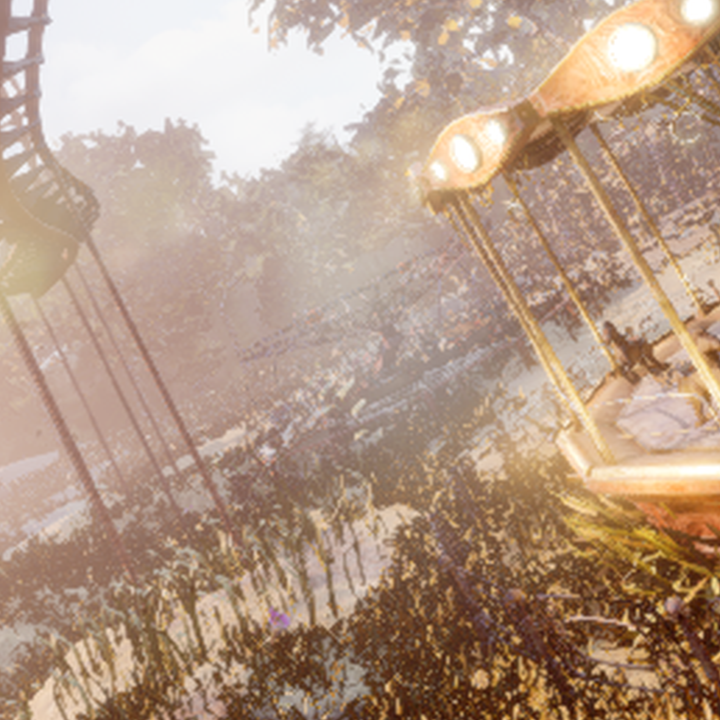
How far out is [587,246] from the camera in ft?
173

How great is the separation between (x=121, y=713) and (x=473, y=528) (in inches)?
226

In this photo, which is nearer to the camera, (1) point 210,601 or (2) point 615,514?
(2) point 615,514

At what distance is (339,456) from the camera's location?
1048 inches

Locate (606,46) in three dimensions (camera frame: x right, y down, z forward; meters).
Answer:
(2.03, -2.62, 7.19)

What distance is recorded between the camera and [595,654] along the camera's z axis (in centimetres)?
1068

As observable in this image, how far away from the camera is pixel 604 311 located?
29.0 meters

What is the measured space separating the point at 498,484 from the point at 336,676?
209 inches

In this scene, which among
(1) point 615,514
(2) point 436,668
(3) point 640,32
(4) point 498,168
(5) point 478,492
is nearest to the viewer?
(3) point 640,32

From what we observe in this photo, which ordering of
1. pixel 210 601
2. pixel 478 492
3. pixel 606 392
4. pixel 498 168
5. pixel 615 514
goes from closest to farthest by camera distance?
1. pixel 498 168
2. pixel 615 514
3. pixel 606 392
4. pixel 478 492
5. pixel 210 601

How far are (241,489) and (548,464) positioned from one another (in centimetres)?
1832

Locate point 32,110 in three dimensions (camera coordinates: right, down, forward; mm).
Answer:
(-6379, -4854, 16255)

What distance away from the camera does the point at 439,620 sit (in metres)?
12.9

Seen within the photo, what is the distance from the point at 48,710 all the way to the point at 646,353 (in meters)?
10.9

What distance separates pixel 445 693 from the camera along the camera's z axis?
10672 millimetres

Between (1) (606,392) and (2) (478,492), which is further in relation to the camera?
(2) (478,492)

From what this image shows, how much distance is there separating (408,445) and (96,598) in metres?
9.99

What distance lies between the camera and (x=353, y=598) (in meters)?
14.6

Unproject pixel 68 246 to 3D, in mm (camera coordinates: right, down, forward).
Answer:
(-7333, -2903, 21692)

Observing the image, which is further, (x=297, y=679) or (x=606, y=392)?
(x=606, y=392)

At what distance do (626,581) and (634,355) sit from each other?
294 centimetres

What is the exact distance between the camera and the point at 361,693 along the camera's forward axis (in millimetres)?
11937

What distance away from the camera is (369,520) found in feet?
63.6
